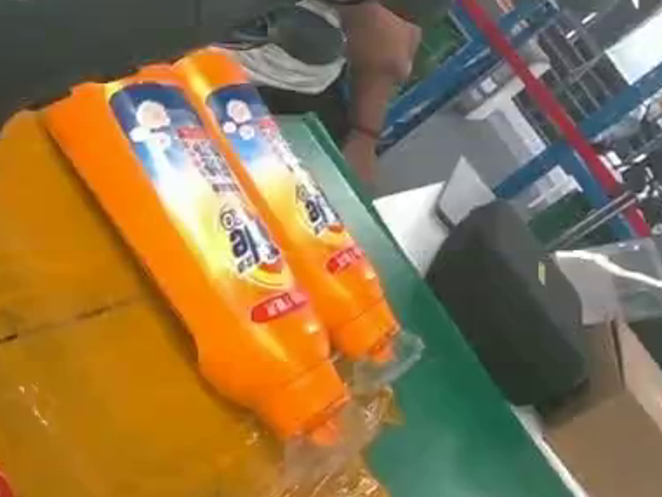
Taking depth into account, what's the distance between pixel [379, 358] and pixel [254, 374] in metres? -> 0.151
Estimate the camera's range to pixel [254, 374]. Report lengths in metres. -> 0.454
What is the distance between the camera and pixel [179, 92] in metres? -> 0.508
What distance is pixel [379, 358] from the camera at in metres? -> 0.580
